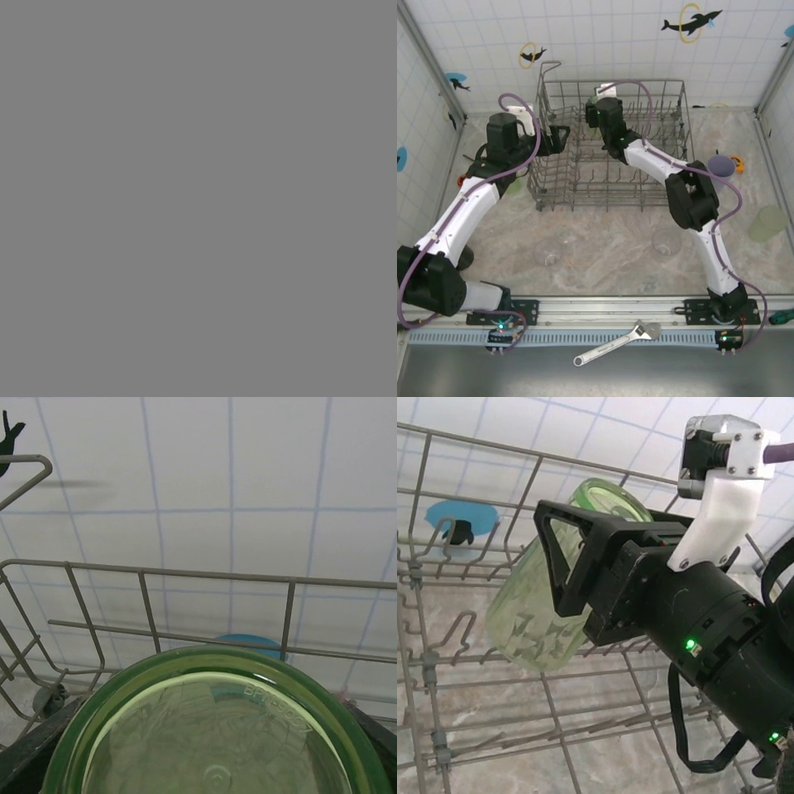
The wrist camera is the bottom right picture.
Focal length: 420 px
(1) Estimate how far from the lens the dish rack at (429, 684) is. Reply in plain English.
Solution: Judging by eye, the dish rack at (429, 684) is 36.0 centimeters from the camera.
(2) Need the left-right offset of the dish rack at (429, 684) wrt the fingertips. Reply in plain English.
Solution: Relative to the jaws, the side-to-side position of the dish rack at (429, 684) is 12.9 centimeters to the left.
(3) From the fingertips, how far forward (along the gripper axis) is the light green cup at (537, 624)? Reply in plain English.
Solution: Along where the gripper points, the separation between its tips and the light green cup at (537, 624) is 21.2 centimeters.
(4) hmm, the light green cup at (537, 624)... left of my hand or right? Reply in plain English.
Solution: Aligning the TCP with the light green cup at (537, 624) requires a shift to the left.
